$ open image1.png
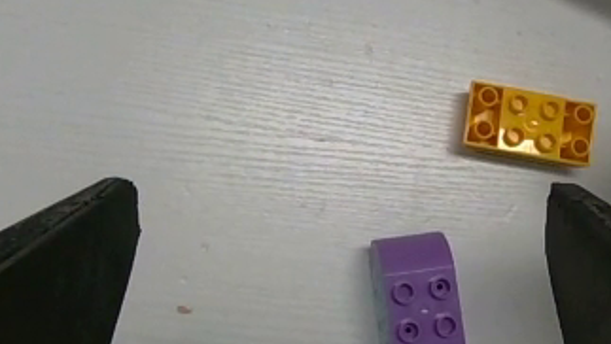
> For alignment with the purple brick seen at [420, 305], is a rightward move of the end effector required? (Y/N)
Y
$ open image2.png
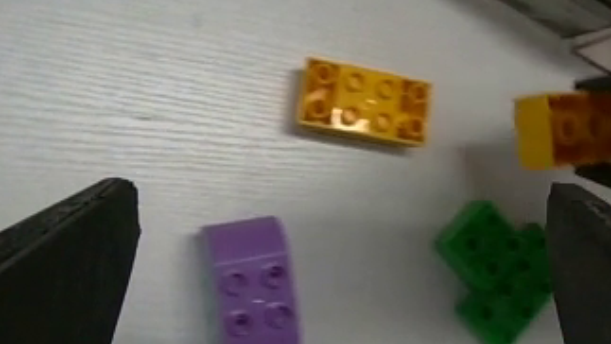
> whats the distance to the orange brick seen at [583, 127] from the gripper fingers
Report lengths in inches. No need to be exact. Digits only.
7
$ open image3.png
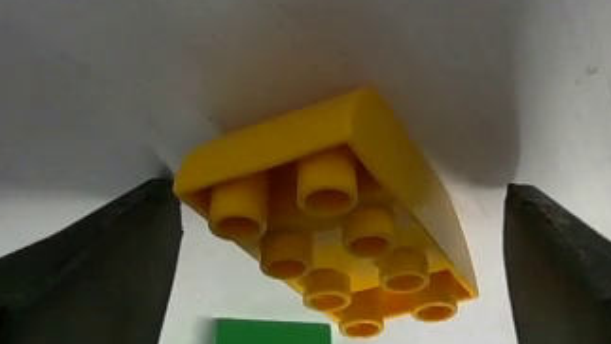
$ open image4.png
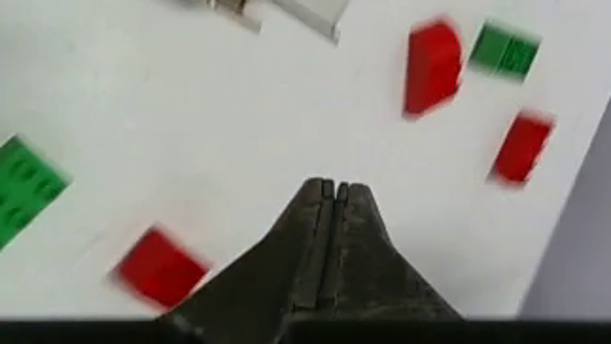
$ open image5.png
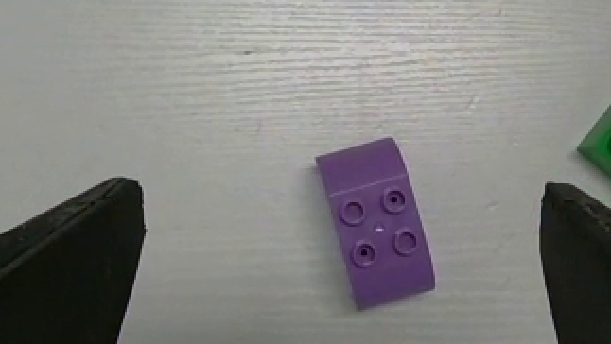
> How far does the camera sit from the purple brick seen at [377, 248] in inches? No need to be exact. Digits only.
11
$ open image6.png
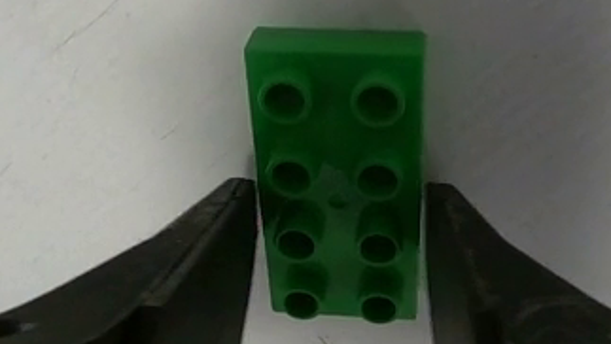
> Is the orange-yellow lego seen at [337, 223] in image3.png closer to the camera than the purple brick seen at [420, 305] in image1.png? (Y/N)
Y
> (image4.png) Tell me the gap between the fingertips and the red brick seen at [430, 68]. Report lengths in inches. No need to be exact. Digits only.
13
